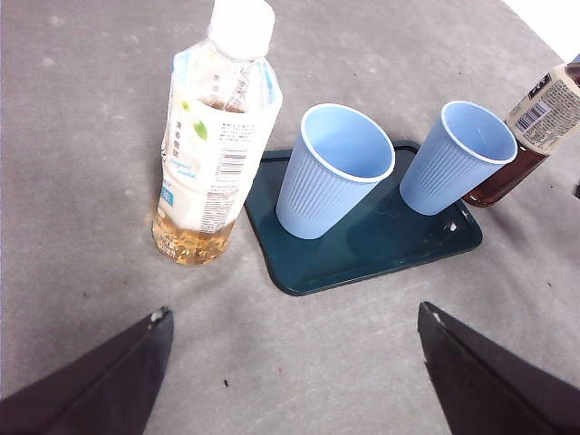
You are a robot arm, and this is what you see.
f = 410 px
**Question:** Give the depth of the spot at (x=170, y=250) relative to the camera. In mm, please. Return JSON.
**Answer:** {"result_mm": 322}

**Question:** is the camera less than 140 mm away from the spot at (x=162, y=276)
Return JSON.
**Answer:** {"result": false}

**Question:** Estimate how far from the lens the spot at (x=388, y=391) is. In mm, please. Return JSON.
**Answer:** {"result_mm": 338}

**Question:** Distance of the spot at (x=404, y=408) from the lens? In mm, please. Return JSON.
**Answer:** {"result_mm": 334}

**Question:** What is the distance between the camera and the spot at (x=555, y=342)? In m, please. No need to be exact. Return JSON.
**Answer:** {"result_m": 0.43}

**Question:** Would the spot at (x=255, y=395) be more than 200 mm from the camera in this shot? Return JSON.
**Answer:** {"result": true}

